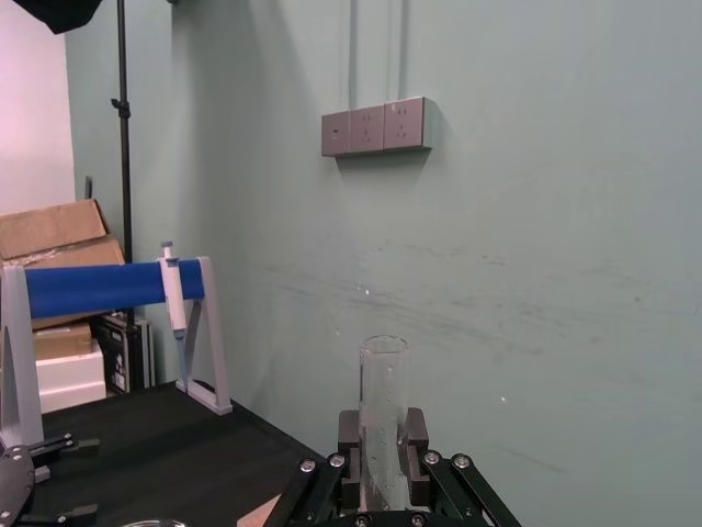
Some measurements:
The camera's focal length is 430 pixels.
The distance of the point at column 269, row 187 from the blue pipette stand at column 111, row 289 is about 0.573 m.
Of the blue pipette stand at column 111, row 289 and the point at column 195, row 121, the one sitting further away is the point at column 195, row 121.
The camera is separated from the point at column 671, row 40 by 0.548 m.
Depth-wise, of the point at column 332, row 68 and the point at column 269, row 187, the nearer is the point at column 332, row 68.
From where the picture was taken, the point at column 565, row 272 is about 0.655 m away.
The estimated depth of the point at column 309, row 355 from the camera is 1.096 m.
The 3D distance between the point at column 195, row 121 and the point at column 671, row 40 comes to 1.269 m.
